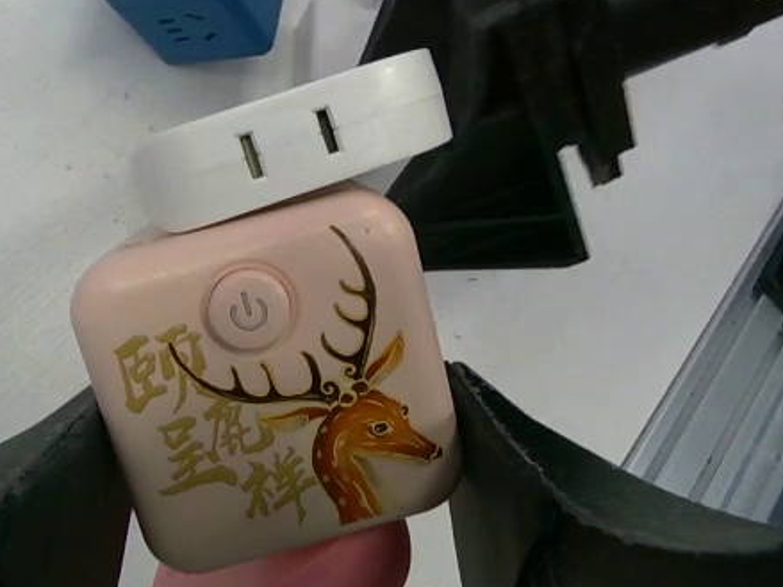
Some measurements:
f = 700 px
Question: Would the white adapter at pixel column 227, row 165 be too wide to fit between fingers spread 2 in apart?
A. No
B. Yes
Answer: A. No

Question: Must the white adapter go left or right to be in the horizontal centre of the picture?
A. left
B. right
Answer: B. right

